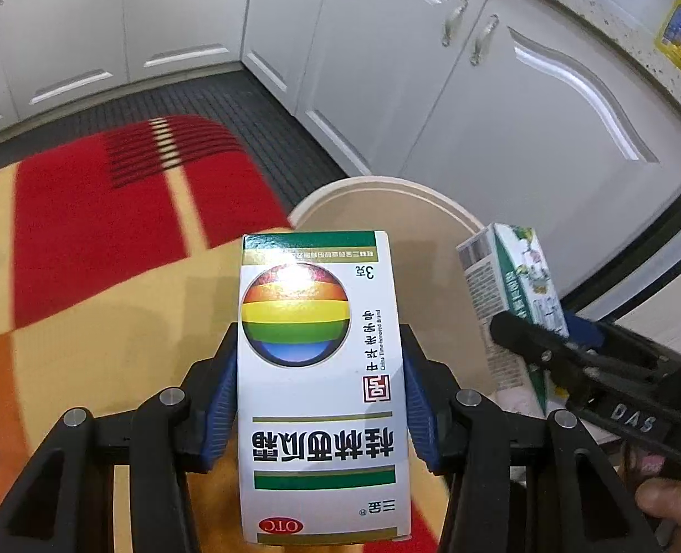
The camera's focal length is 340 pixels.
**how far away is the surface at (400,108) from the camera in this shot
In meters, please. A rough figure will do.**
0.68

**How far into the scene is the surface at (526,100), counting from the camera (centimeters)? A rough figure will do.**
45

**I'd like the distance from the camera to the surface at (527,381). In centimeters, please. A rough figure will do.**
15

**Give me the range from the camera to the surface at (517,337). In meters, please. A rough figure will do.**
0.15

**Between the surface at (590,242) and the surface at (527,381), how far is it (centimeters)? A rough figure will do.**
47

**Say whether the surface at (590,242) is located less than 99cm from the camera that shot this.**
yes

